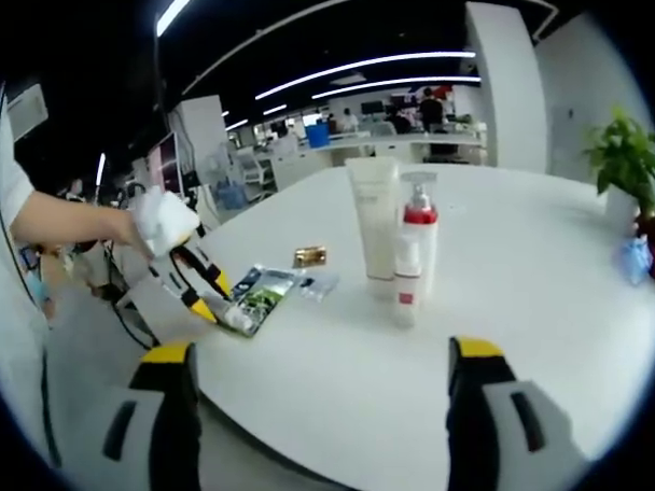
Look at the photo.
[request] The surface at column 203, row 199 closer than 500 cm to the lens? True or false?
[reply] True
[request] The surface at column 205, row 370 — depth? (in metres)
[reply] About 0.231 m
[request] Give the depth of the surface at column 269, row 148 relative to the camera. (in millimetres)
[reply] About 3167 mm
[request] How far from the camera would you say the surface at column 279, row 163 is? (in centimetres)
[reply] About 300.5 cm
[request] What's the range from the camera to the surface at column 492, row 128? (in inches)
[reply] About 71.3 in
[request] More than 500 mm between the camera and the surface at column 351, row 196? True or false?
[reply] True
